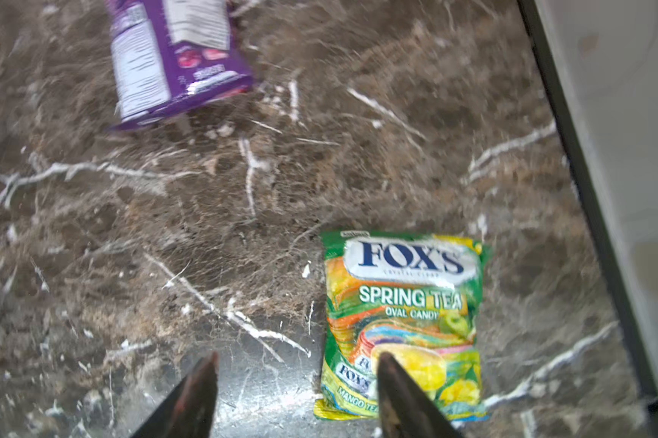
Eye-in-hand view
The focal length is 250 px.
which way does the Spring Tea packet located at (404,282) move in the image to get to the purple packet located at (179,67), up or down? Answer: Up
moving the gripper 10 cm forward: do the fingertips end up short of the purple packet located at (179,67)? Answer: Yes
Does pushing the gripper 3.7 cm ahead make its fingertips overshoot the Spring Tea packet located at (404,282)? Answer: No
